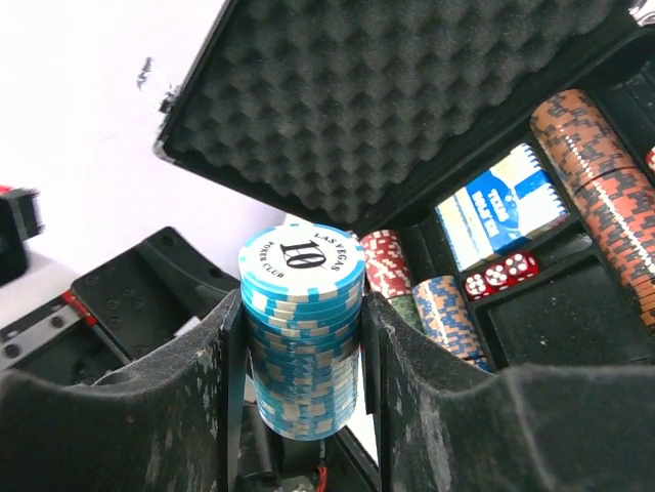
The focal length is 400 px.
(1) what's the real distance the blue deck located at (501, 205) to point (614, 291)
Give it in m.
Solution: 0.095 m
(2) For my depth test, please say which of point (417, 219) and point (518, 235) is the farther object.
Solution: point (417, 219)
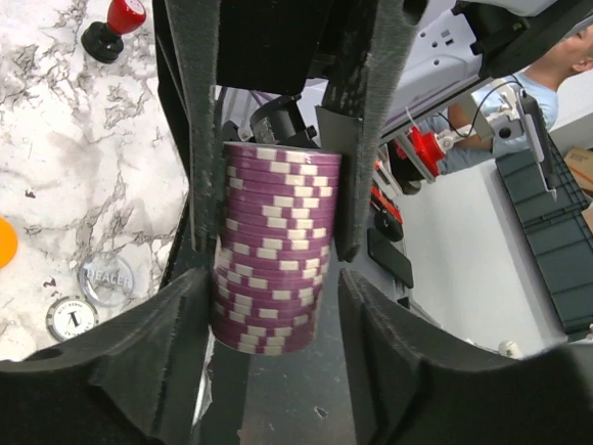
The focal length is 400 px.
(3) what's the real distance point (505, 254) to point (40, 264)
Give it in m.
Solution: 2.840 m
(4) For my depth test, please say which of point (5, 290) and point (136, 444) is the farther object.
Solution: point (5, 290)
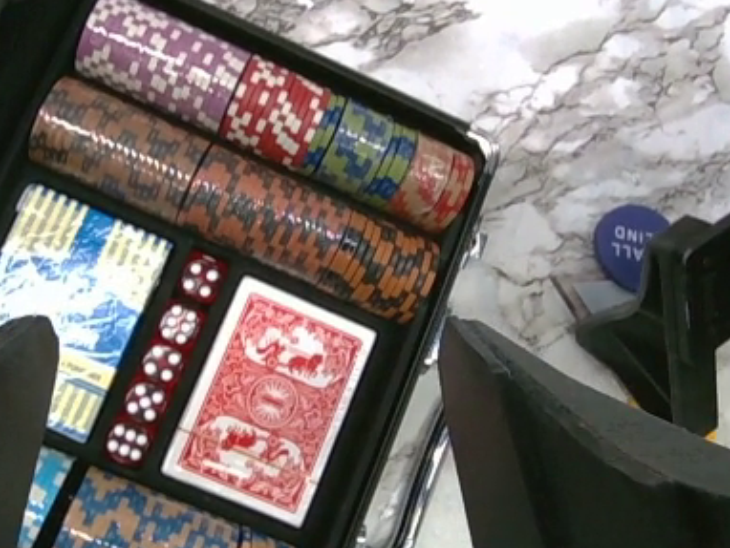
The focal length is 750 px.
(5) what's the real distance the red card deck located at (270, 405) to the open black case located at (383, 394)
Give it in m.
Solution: 0.049 m
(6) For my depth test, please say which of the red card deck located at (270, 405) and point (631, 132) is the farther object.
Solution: point (631, 132)
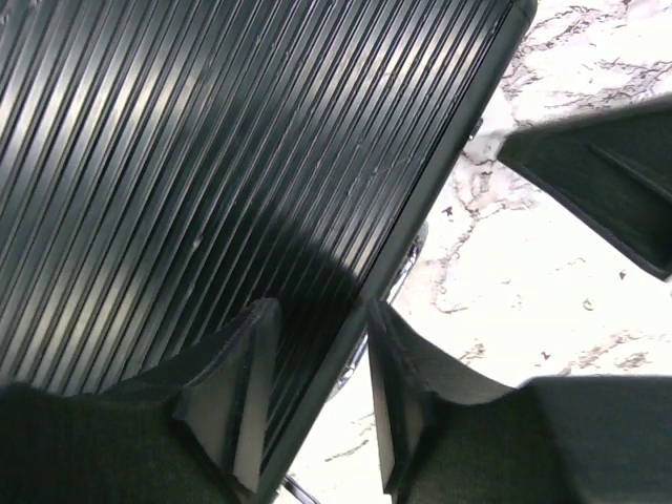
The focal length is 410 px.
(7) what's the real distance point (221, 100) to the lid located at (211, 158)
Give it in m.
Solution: 0.018 m
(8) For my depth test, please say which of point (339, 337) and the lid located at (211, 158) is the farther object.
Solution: point (339, 337)
